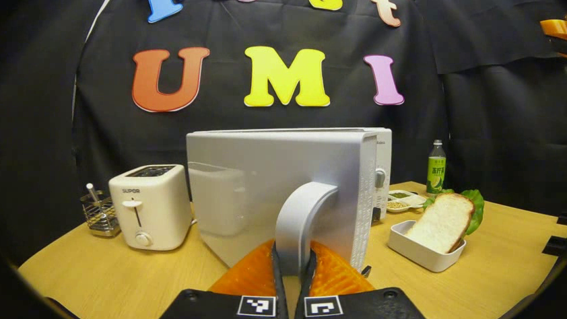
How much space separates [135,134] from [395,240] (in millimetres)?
841

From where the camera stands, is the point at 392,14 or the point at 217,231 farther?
the point at 392,14

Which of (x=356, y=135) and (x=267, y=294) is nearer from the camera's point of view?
(x=267, y=294)

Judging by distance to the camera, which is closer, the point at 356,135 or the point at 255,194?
the point at 356,135

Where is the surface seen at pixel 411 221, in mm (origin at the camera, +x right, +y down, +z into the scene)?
(253, 145, 360)

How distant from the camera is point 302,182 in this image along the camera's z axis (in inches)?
5.43

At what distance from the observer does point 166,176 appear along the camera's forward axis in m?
0.360

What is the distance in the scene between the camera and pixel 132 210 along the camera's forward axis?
0.968ft

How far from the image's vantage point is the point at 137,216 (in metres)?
0.299

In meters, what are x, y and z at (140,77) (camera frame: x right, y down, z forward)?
(-0.545, -0.337, 0.621)

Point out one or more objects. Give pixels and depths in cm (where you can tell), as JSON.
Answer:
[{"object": "wire utensil holder", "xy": [99, 215]}, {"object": "green bottle", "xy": [436, 167], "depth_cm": 54.3}, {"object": "wooden table", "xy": [122, 285]}, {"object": "microwave door", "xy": [264, 184], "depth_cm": 16.4}, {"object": "divided seasoning dish", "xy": [403, 199], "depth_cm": 56.6}, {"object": "white toaster", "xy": [149, 206], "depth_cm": 30.9}]

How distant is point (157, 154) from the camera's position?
67.4 centimetres

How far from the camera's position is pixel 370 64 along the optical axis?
82.3cm

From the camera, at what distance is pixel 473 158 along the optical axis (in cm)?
75.1

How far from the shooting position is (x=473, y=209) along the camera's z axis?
0.778 ft

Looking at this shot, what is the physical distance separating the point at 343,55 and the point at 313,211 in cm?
92.5

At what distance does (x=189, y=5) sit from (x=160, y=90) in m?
0.471

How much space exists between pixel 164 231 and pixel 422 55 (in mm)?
1348
